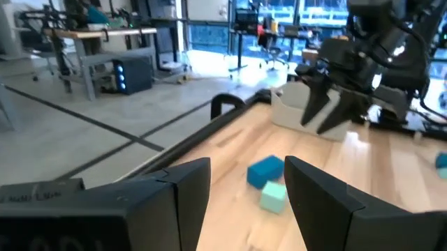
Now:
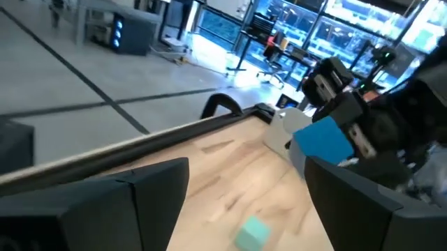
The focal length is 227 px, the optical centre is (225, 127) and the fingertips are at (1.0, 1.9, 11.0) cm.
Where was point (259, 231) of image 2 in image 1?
[279, 192]
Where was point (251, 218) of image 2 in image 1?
[272, 184]
